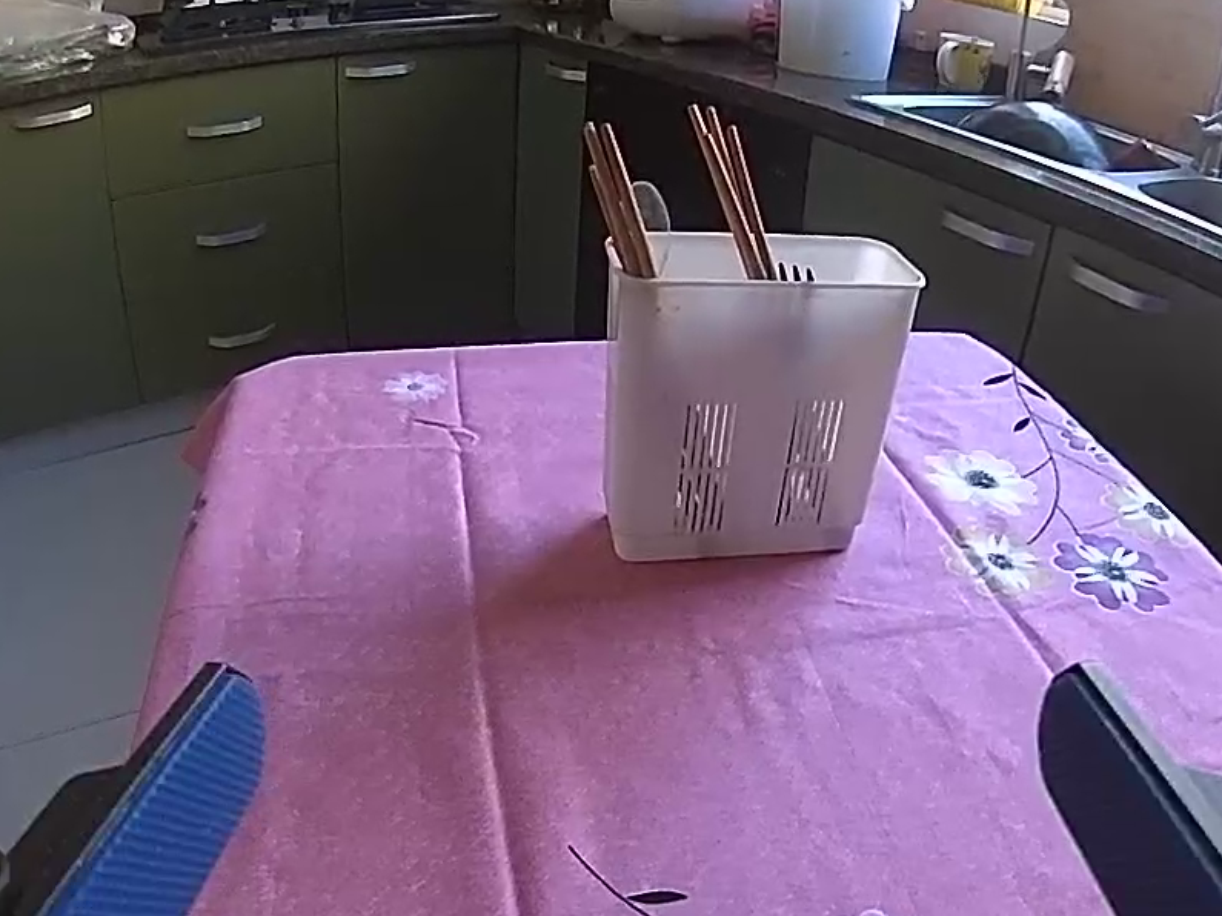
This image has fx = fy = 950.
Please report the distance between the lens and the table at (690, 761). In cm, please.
The depth is 37.4 centimetres.
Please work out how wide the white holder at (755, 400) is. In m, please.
0.139 metres or so.
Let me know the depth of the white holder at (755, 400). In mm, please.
The white holder at (755, 400) sits about 443 millimetres away.
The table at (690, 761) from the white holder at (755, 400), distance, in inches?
The distance is about 6.6 inches.
